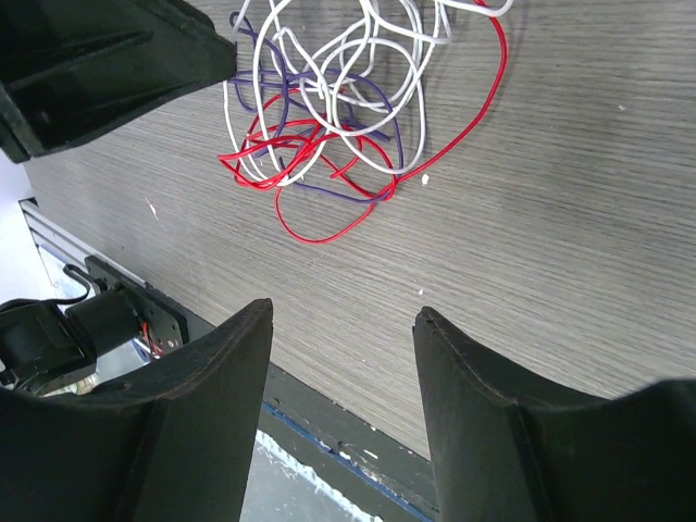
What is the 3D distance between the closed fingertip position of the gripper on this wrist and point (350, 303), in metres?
0.119

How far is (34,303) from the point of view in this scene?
0.410 metres

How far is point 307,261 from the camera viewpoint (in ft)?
0.908

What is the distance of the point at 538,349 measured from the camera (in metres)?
0.199

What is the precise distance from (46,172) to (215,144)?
0.362 metres

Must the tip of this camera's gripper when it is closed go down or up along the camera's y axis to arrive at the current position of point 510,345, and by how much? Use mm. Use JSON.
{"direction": "down", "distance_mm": 23}

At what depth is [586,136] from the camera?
0.500ft

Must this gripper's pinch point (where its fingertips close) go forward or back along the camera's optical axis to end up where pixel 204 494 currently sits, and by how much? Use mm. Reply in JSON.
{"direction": "back", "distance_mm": 67}

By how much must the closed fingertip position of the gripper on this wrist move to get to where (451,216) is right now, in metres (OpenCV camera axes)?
(0.051, -0.038, 0.050)

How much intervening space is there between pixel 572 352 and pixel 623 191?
76mm

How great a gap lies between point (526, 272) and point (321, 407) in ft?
0.699

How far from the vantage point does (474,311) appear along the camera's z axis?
21.3cm

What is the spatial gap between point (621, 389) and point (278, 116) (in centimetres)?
21.7

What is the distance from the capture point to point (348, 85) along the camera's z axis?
205 millimetres

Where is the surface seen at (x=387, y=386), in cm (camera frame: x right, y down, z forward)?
(2.5, 8.2, 27.7)

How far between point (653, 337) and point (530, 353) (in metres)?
0.052

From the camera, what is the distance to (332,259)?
10.27 inches

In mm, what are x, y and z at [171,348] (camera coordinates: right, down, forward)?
(-194, 96, 462)

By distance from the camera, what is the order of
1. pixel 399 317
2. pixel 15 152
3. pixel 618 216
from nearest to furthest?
pixel 15 152 → pixel 618 216 → pixel 399 317

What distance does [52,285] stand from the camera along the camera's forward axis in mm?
699

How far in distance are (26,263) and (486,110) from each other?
75.6cm

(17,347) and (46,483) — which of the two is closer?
(46,483)

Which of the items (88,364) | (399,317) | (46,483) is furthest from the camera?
(88,364)

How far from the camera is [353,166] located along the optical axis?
22.2 centimetres

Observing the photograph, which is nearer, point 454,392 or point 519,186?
point 454,392

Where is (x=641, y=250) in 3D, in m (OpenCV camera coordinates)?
(0.108, -0.004, 0.156)
